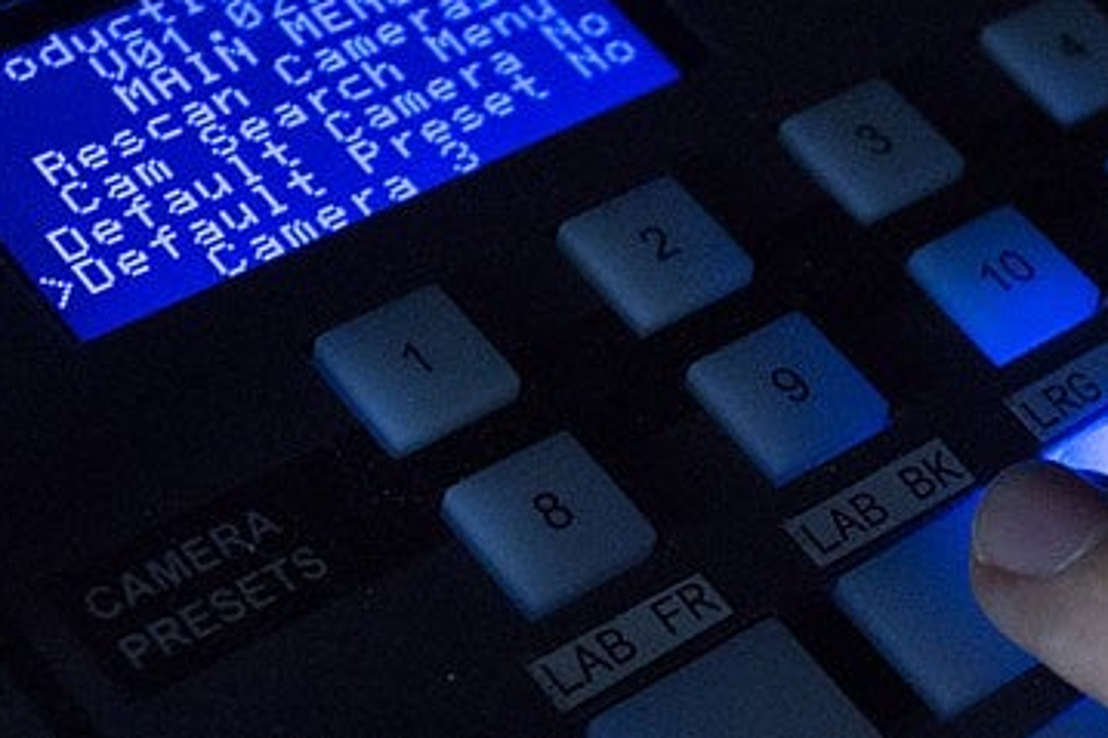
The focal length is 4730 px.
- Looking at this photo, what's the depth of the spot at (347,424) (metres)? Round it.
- I'd say 0.28 meters.
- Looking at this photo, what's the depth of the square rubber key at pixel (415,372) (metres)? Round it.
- I'd say 0.28 meters.
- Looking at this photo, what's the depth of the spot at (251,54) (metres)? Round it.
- I'd say 0.29 meters.
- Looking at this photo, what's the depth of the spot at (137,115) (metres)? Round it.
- I'd say 0.29 meters.
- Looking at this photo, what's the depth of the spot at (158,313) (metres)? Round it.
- I'd say 0.28 meters.
